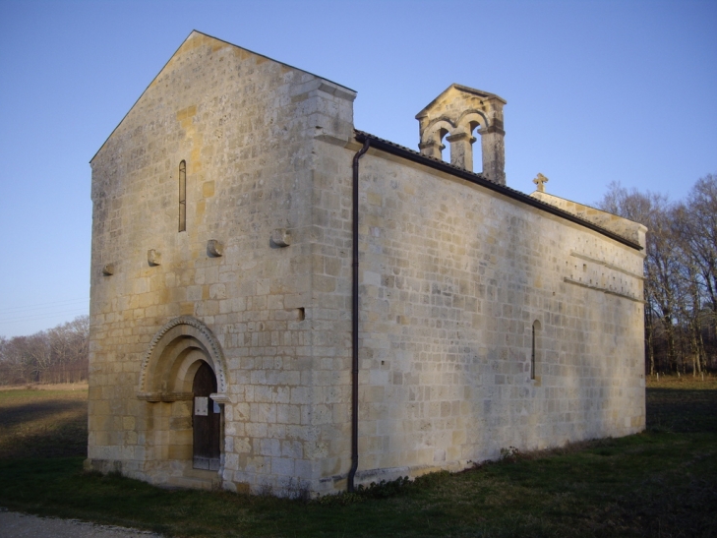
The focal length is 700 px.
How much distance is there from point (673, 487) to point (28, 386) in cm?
6658

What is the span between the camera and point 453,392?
1280cm

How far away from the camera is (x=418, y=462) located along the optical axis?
11844mm

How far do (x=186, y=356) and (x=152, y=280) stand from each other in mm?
1542

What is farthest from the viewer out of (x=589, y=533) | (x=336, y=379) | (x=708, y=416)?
(x=708, y=416)

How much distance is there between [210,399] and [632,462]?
8.46m

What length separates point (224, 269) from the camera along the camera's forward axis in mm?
11506

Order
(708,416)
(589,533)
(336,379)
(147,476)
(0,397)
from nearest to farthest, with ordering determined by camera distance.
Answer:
1. (589,533)
2. (336,379)
3. (147,476)
4. (708,416)
5. (0,397)

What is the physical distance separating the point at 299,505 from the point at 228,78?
7106 mm

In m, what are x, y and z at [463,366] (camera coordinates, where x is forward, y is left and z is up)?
(13.12, -1.97, -1.83)

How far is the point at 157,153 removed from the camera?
13333 millimetres

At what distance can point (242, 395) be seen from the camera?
35.9 feet

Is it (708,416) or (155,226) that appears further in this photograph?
(708,416)

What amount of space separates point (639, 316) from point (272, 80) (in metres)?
14.7

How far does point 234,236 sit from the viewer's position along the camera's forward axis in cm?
1145

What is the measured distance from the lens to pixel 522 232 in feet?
50.8

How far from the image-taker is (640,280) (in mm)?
21569

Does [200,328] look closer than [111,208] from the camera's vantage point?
Yes

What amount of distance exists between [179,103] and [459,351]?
6967 mm

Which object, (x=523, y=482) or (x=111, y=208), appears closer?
(x=523, y=482)

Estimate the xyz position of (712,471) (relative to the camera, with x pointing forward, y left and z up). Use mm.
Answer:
(12458, -6301, -3606)

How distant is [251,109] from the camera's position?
11.5m

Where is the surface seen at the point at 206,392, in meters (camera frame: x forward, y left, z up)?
(12.61, 2.75, -2.23)
